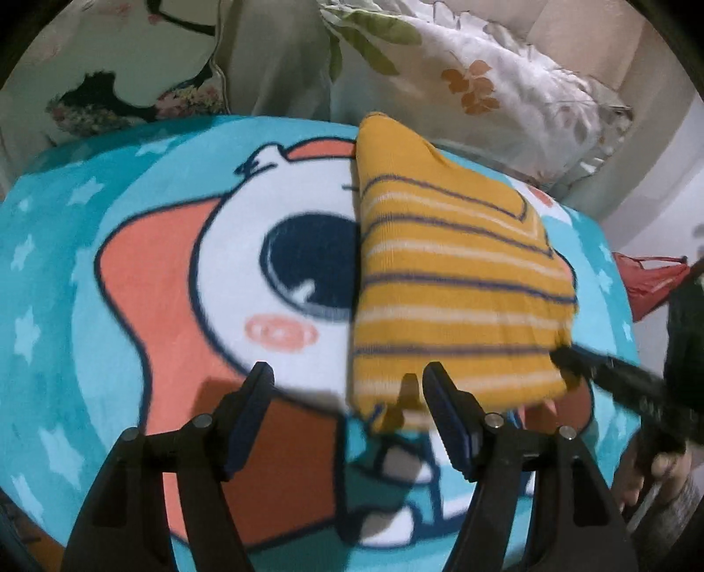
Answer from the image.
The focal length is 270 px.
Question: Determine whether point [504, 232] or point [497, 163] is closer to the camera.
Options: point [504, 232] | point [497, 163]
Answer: point [504, 232]

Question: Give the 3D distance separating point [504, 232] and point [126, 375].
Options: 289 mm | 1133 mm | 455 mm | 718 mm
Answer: 289 mm

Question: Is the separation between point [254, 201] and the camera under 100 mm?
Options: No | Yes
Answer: No

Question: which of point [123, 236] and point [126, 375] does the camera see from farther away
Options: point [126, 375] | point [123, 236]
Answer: point [123, 236]

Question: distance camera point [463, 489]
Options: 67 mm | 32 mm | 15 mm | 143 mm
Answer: 143 mm

